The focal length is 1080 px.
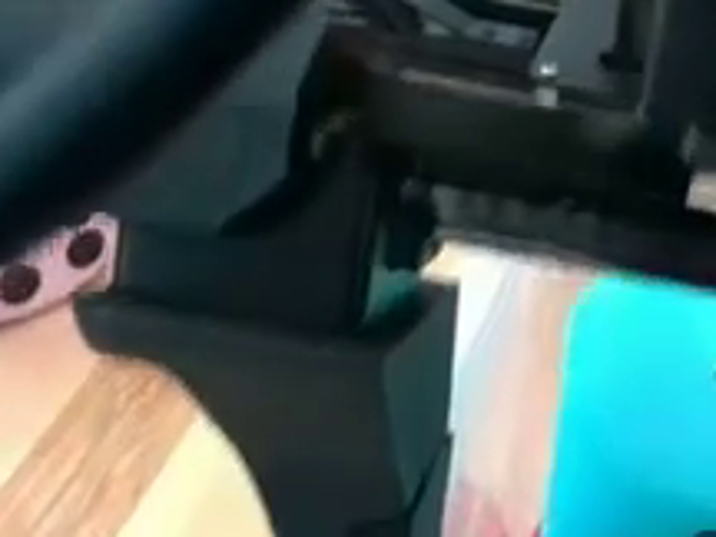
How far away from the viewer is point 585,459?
0.195m

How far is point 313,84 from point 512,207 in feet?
0.083

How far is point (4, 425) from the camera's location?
424mm

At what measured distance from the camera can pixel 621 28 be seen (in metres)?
0.583

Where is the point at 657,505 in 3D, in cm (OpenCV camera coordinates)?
(5.2, 4.1, 18.2)

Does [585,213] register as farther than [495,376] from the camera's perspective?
No

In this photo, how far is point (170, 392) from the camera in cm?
43.0

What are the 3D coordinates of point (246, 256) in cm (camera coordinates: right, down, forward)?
(-0.9, -0.1, 10.5)

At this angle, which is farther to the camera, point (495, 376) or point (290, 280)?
point (495, 376)

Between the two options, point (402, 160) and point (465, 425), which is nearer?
point (402, 160)

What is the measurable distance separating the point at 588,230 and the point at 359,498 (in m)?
0.037

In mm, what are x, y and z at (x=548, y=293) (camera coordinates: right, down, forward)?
(81, 10, 460)

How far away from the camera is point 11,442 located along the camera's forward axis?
417 mm

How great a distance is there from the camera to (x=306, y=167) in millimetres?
103

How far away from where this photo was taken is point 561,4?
610 millimetres

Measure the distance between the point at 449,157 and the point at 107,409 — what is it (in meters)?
0.338

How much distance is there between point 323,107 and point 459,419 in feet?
1.037

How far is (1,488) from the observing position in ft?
1.317

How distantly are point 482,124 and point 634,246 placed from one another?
2.0 centimetres

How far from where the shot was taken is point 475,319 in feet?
1.473

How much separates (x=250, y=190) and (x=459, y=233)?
0.088ft
